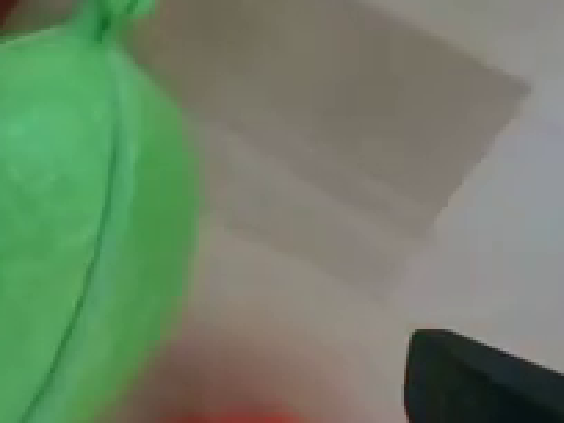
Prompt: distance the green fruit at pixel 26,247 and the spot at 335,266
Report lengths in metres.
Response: 0.070

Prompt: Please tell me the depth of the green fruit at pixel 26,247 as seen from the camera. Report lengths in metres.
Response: 0.110

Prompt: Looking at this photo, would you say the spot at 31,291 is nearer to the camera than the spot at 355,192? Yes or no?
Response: yes

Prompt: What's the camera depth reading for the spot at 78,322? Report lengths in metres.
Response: 0.112

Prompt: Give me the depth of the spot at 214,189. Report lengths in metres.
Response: 0.158

